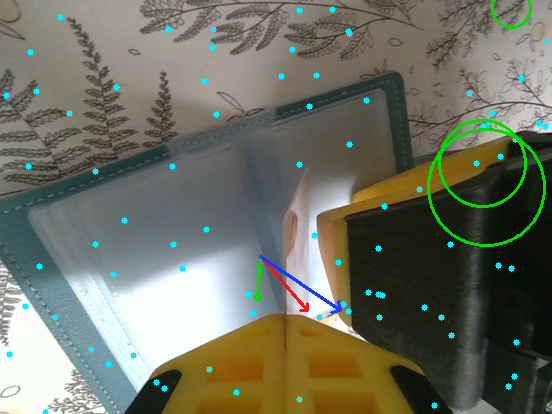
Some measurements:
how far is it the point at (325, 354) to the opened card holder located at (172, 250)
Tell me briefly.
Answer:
Close to 8 centimeters.
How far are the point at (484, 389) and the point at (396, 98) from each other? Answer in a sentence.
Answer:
That's roughly 11 centimeters.
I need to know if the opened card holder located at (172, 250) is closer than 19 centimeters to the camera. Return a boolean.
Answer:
true
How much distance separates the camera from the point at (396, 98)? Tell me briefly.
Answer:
Depth: 15 centimeters.
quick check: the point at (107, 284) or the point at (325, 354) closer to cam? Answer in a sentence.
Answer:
Pretty sure it's the point at (325, 354).
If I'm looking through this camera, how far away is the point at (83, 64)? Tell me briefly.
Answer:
Roughly 10 centimeters.
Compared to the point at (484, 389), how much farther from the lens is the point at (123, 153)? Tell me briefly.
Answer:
3 centimeters farther.
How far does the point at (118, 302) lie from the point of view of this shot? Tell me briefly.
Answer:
Somewhere near 13 centimeters.
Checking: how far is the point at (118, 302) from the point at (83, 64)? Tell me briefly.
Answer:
About 9 centimeters.
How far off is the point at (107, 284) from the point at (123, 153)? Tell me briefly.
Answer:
About 5 centimeters, straight-line.
